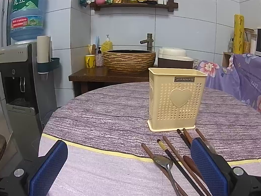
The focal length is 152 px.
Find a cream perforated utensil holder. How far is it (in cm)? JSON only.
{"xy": [175, 100], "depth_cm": 35.7}
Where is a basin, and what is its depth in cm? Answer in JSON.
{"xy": [128, 60], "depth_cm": 94.1}
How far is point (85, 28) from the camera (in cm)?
118.3
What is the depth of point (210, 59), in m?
1.28
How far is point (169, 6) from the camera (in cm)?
110.5
